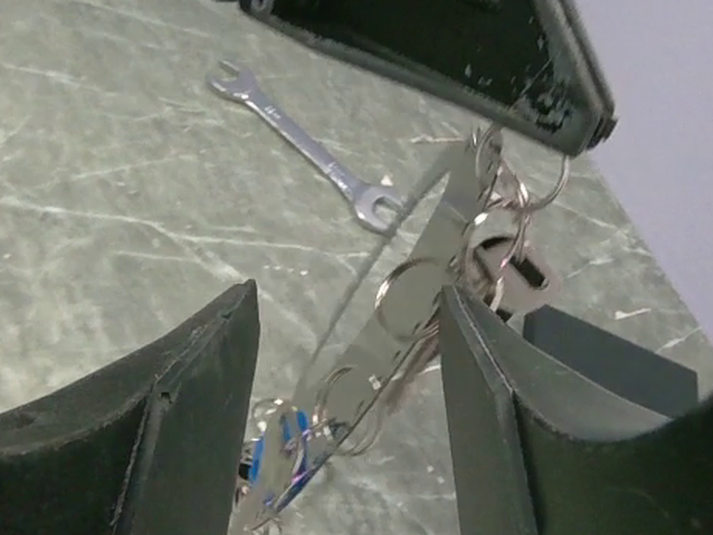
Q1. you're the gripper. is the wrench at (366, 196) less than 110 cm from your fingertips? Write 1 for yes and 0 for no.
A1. 1

